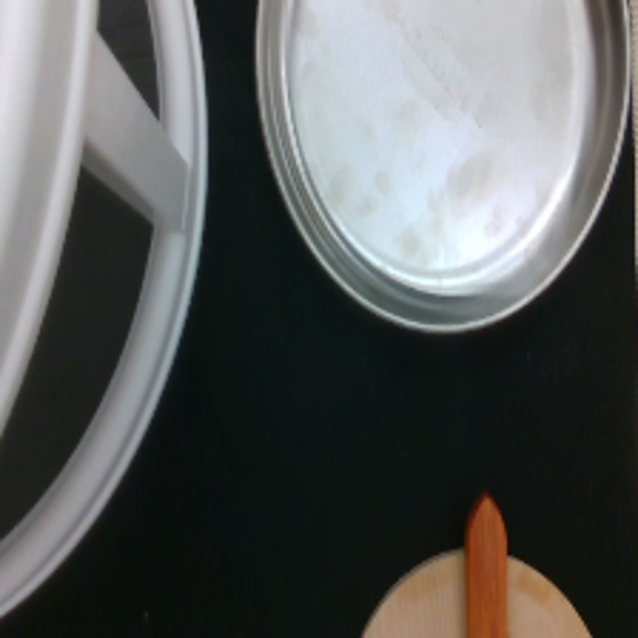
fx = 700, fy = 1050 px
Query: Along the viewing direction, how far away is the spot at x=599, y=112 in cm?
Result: About 32.2 cm
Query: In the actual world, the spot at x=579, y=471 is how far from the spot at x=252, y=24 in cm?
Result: About 20.2 cm
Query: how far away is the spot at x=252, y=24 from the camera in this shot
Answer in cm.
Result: About 32.4 cm
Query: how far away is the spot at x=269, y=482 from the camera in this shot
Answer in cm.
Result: About 31.7 cm
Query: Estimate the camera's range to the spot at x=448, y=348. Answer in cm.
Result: About 32.0 cm
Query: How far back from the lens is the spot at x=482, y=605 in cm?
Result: About 30.7 cm
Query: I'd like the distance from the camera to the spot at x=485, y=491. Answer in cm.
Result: About 31.8 cm
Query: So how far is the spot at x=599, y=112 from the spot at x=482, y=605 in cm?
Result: About 15.7 cm
